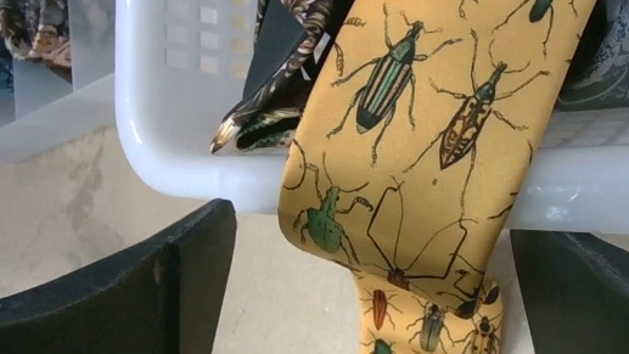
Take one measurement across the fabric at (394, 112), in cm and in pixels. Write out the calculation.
Actual size ≈ 5.1 cm
Endpoints: (313, 88), (532, 154)
Apparent size = √((532 - 313)² + (154 - 88)²) = 229 px
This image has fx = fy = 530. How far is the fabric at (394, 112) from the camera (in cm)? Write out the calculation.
Distance from the camera = focal length · actual size / apparent size = 530 · 5.1 / 229 = 11.8 cm
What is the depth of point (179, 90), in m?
0.203
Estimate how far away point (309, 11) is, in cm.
15.3
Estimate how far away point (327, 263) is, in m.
0.276
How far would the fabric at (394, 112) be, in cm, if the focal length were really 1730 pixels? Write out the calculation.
Distance from the camera = focal length · actual size / apparent size = 1730 · 5.1 / 229 = 38.5 cm
